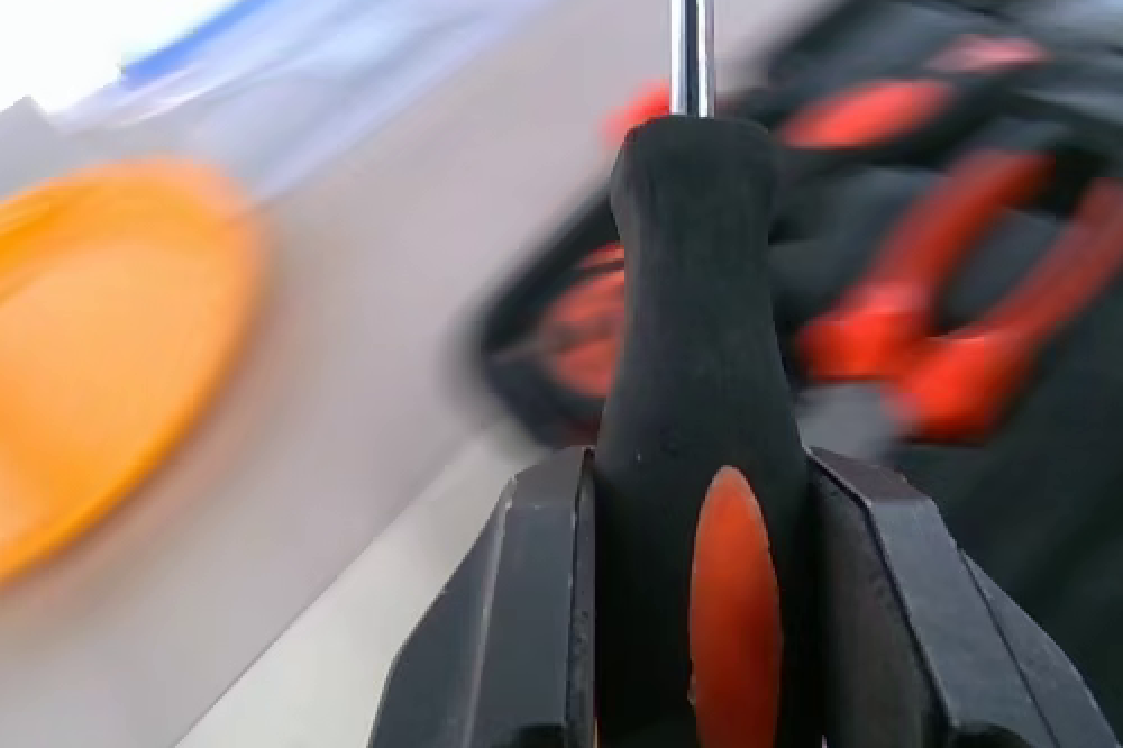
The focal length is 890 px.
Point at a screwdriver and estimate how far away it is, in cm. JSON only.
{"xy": [706, 710], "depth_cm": 7.6}
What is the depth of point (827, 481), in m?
0.08
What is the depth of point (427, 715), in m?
0.06
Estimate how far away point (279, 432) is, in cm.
28.4
